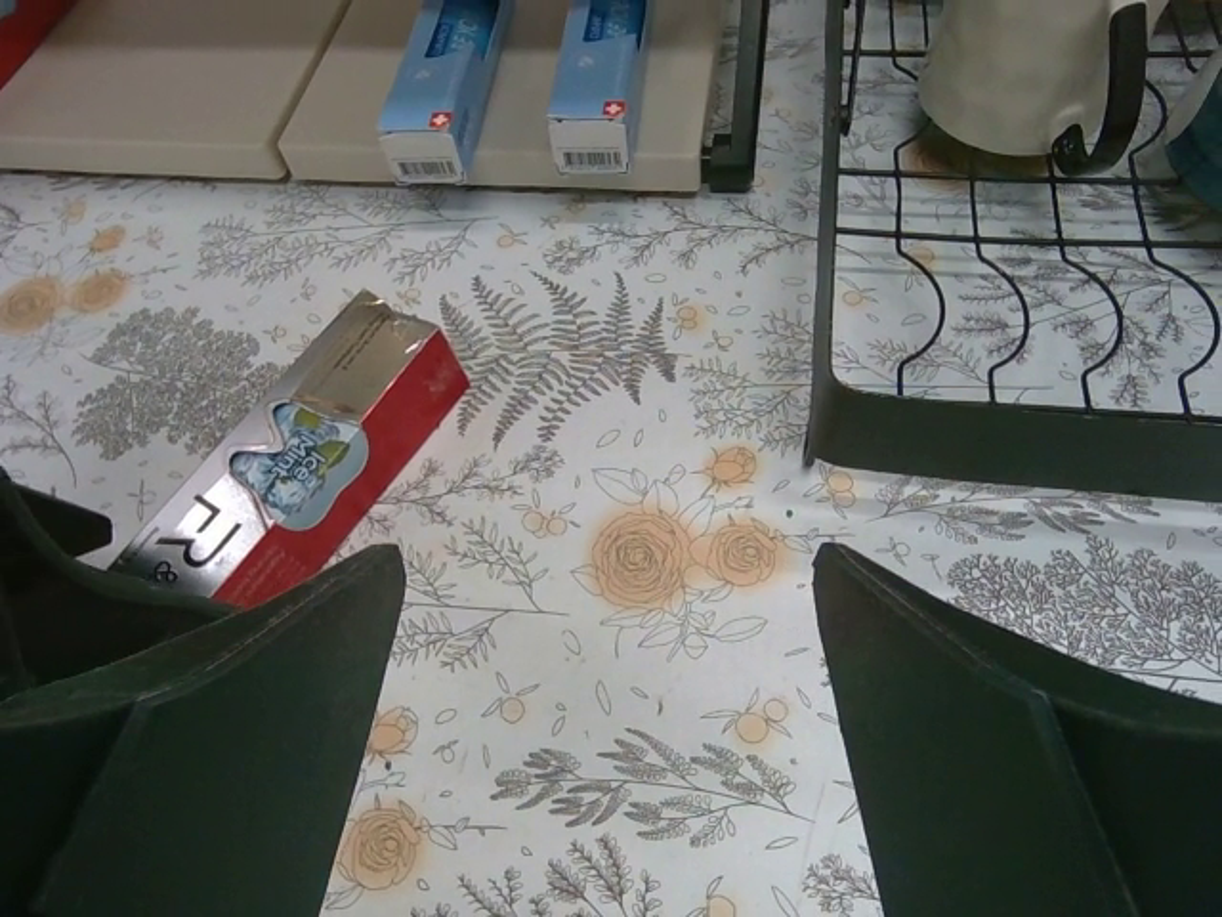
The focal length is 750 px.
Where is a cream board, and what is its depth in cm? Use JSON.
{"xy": [329, 144], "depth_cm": 39.8}
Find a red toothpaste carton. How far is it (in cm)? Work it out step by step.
Position in the image: (291, 482)
Endpoints: (243, 420), (356, 522)
Size in the image = sqrt((356 - 243)^2 + (522 - 420)^2) = 152 px
Physical size ≈ 6.1 cm
Depth = focal length * physical size / size in the image = 750 * 6.1 / 152 = 30.1 cm
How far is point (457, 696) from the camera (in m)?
0.287
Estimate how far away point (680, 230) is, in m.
0.383
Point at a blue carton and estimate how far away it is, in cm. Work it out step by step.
Position in the image: (430, 123)
Endpoints: (395, 75), (487, 100)
Size in the image = sqrt((487 - 395)^2 + (100 - 75)^2) = 95 px
Physical size ≈ 4.7 cm
Depth = focal length * physical size / size in the image = 750 * 4.7 / 95 = 37.1 cm
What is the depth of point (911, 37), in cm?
42.5
